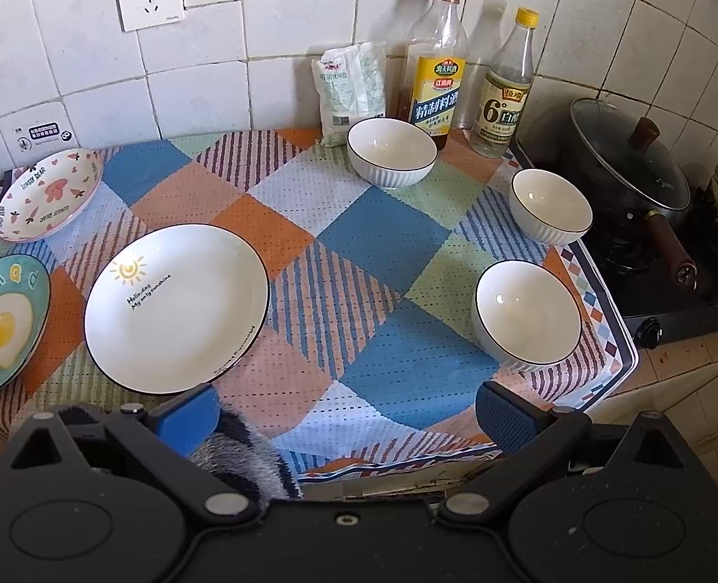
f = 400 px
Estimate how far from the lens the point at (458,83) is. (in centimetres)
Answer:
roughly 51.1 centimetres
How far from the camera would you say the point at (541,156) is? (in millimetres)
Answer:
roughly 714 millimetres
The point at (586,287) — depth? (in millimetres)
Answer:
roughly 475 millimetres
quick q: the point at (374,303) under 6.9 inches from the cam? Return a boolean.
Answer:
false
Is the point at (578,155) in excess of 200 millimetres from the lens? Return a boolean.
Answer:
true
